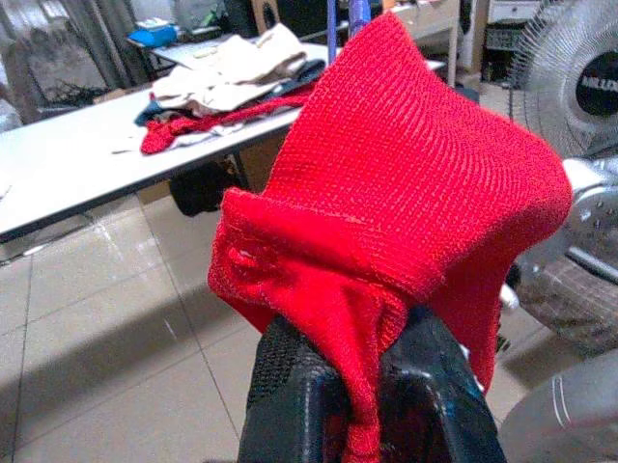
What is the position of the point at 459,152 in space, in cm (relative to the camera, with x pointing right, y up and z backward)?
(2.9, 1.5, -7.5)

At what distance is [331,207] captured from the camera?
7.0 cm

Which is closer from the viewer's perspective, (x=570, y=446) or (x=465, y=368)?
(x=465, y=368)

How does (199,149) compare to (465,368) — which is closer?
(465,368)

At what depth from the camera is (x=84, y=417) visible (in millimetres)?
1060

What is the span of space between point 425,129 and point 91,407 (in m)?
1.299

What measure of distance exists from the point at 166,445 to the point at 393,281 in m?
1.123

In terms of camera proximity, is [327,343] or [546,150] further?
[546,150]

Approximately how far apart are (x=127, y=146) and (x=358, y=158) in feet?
2.838

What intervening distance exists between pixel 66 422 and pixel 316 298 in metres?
1.299

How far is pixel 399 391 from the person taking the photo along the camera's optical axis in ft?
0.201

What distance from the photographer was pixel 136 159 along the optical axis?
0.768 metres

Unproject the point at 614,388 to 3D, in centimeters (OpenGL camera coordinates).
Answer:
(29.9, -15.5, -37.7)

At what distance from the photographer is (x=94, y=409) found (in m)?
1.075

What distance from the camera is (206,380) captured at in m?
1.109

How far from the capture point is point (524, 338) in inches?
43.25

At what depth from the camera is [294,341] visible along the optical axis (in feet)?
0.222
